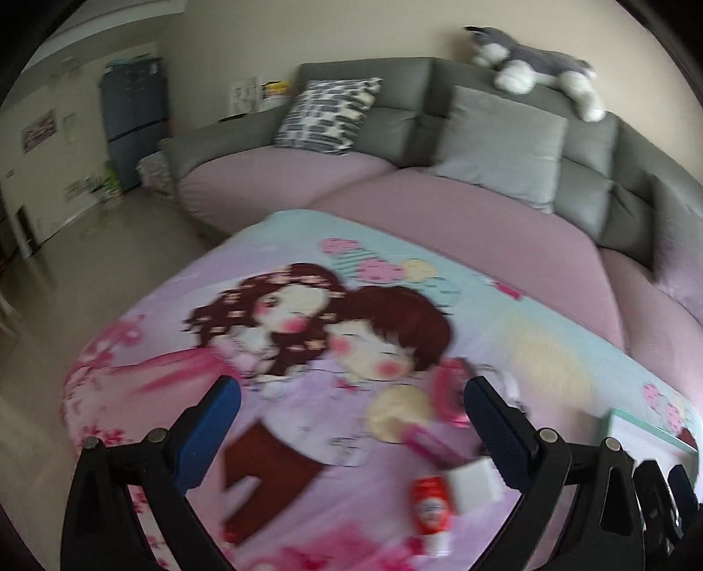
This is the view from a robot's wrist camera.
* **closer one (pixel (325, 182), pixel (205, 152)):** Pixel (325, 182)
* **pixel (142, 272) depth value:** 131.7 cm
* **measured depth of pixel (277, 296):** 33.4 cm
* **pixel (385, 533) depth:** 15.3 cm
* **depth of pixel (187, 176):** 91.9 cm
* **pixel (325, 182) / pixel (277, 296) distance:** 49.6 cm
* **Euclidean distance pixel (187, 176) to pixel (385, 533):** 128.5 cm
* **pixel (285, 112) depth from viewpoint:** 119.7 cm
